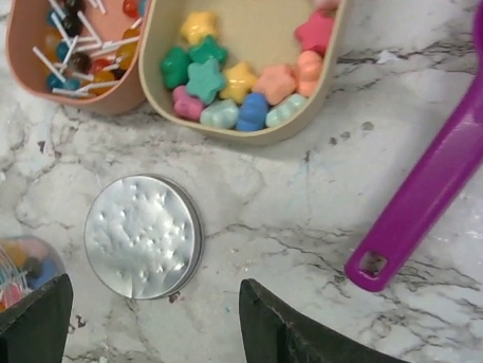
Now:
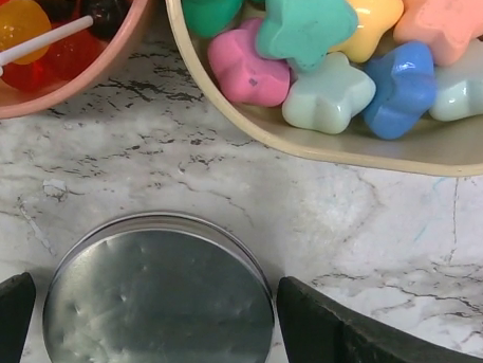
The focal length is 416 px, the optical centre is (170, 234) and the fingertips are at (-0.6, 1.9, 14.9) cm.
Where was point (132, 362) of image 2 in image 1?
[123, 253]
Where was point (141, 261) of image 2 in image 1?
[135, 193]
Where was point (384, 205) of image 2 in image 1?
[267, 185]
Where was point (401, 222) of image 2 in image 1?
[277, 196]
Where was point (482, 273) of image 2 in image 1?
[329, 238]
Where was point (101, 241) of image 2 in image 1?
[120, 180]
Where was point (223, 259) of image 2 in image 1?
[172, 197]
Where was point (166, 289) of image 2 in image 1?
[144, 210]
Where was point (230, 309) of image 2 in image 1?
[173, 227]
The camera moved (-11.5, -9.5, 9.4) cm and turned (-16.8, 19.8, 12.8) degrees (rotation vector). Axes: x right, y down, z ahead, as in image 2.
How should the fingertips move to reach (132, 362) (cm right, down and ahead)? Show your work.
Match in image 1: (123, 253)
Lens distortion: small
Without the rotation = (123, 253) rotated by (16.8, -19.8, -12.8) degrees = (-47, 153)
Shift in y = 153 - 362 = -209 px
Pixels from centre = 153 - 234 = -81 px
Depth = (focal length · move down - pixels from centre · move ahead) / shift = (416 · (-9.5) - (-81) · 9.4) / (-209) = (-3952 - (-761.4)) / (-209) = -3190.6 / (-209) = 15.3 cm
Right of the camera = (x - centre x) · depth / focal length = (132 - 170) · 15.3 / 416 = -1.4 cm
Down from the camera = (y - centre y) · depth / focal length = (362 - 234) · 15.3 / 416 = 4.7 cm
Offset = (right, down, depth) - fingertips = (-1.4, 4.7, 15.3) - (-0.6, 1.9, 14.9) = (-0.8, 2.8, 0.4) cm
Is that point where the fingertips would close? no
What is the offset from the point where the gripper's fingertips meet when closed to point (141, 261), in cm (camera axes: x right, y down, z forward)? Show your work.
Match in image 1: (135, 193)
Lens distortion: small
Without the rotation = (135, 193) rotated by (16.8, -19.8, -12.8) degrees = (-55, 80)
Shift in x = -55 - 141 = -196 px
Pixels from centre = -55 - 170 = -225 px
Depth = (focal length · move right - pixels from centre · move ahead) / shift = (416 · (-11.5) - (-225) · 9.4) / (-196) = (-4784 - (-2115)) / (-196) = -2669 / (-196) = 13.6 cm
Right of the camera = (x - centre x) · depth / focal length = (141 - 170) · 13.6 / 416 = -0.9 cm
Down from the camera = (y - centre y) · depth / focal length = (261 - 234) · 13.6 / 416 = 0.9 cm
Offset = (right, down, depth) - fingertips = (-0.9, 0.9, 13.6) - (-0.6, 1.9, 14.9) = (-0.3, -1.0, -1.3) cm
Is that point where the fingertips would close? maybe
